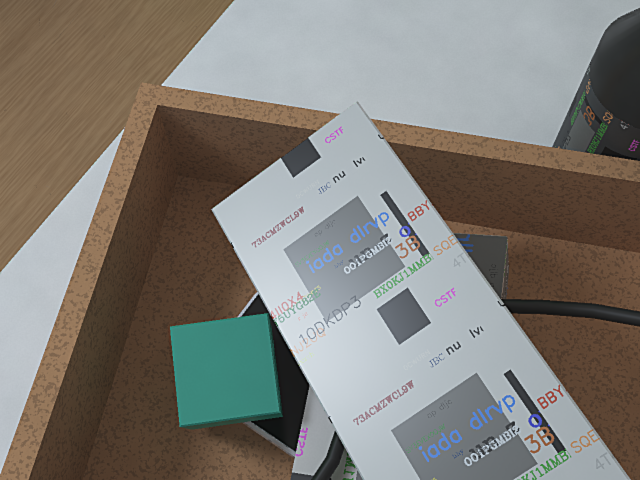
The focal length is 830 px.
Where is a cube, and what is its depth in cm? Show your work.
Pixel: (225, 372)
Endpoints: (218, 320), (231, 423)
Apparent size = √((231 - 218)² + (423 - 320)²) = 104 px
Actual size ≈ 4.8 cm
Depth = focal length × actual size / apparent size = 830 × 4.8 / 104 = 38.3 cm
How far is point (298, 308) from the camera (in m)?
0.334
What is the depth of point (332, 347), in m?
0.324
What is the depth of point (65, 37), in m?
1.373
